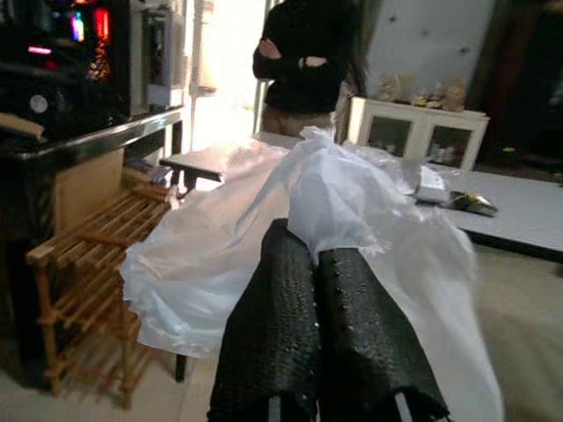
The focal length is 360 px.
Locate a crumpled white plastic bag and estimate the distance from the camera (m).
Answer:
(290,221), 0.084 m

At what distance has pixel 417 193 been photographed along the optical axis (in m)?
0.763

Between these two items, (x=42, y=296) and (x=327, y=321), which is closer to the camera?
(x=327, y=321)

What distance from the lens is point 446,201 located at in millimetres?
773

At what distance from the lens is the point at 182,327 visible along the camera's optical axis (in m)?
0.102

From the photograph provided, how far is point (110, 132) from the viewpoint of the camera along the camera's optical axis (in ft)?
3.650

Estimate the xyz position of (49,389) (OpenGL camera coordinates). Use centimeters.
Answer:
(-62.8, -50.2, -96.8)

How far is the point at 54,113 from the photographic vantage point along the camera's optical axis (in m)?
1.007

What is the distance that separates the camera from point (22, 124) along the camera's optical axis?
88.7 cm

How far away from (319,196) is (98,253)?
0.906 meters

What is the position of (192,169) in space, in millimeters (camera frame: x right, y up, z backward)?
(-202, 90, -827)

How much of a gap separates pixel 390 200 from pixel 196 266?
7.0cm

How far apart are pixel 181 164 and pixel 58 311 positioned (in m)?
0.496

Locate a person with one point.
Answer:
(308, 57)

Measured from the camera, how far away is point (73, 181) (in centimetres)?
98.2

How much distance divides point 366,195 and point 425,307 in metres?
0.045

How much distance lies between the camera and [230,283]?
0.374 ft

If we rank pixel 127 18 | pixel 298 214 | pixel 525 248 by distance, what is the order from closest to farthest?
1. pixel 298 214
2. pixel 525 248
3. pixel 127 18

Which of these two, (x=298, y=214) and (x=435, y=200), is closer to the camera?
(x=298, y=214)
